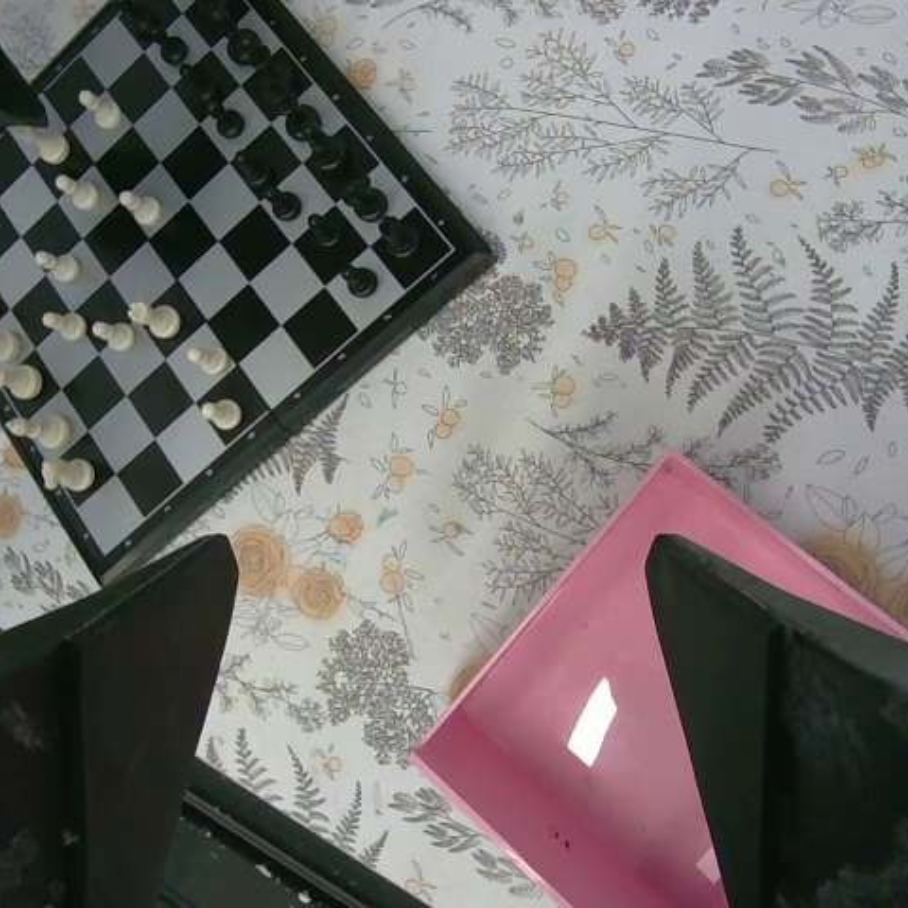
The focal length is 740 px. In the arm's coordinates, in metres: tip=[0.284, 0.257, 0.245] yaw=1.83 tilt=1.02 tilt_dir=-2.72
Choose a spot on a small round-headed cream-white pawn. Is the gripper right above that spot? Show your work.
Small round-headed cream-white pawn: pixel (224, 415)
Going straight down, the gripper lands at: (563, 557)
Error right in the picture ≈ -0.174 m
Error up in the picture ≈ 0.076 m
Picture right, in the arm's axes = (cos(yaw), sin(yaw)) = (cos(1.83), sin(1.83)) = (-0.256, 0.967)
Picture up, in the arm's axes = (-sin(yaw), cos(yaw)) = (-0.967, -0.256)
Move = error right × picture right + error up × picture up = -0.174 × (-0.256, 0.967) + 0.076 × (-0.967, -0.256) = (-0.029, -0.188) m
Goal = tip + move = (0.284, 0.257) + (-0.029, -0.188) = (0.255, 0.069) m
Length of the move = √((-0.029)² + (-0.188)²) = 0.190 m
Lined up (within 0.02 m)? 0.190 ≥ 0.02, so no
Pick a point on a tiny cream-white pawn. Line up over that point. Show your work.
Tiny cream-white pawn: pixel (82, 193)
Going straight down, the gripper lands at: (563, 557)
Error right in the picture ≈ -0.267 m
Error up in the picture ≈ 0.210 m
Picture right, in the arm's axes = (cos(yaw), sin(yaw)) = (cos(1.83), sin(1.83)) = (-0.256, 0.967)
Picture up, in the arm's axes = (-sin(yaw), cos(yaw)) = (-0.967, -0.256)
Move = error right × picture right + error up × picture up = -0.267 × (-0.256, 0.967) + 0.210 × (-0.967, -0.256) = (-0.135, -0.312) m
Goal = tip + move = (0.284, 0.257) + (-0.135, -0.312) = (0.149, -0.055) m
Length of the move = √((-0.135)² + (-0.312)²) = 0.340 m
Lined up before the move (within 0.02 m)? 0.340 ≥ 0.02, so no
